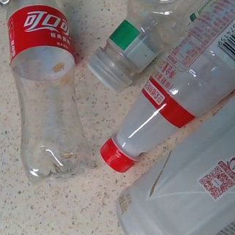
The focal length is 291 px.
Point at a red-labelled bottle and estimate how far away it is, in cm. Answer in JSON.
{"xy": [44, 72], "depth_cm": 25.6}
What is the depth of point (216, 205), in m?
0.16
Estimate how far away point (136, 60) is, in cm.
23.5
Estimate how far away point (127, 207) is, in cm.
18.8
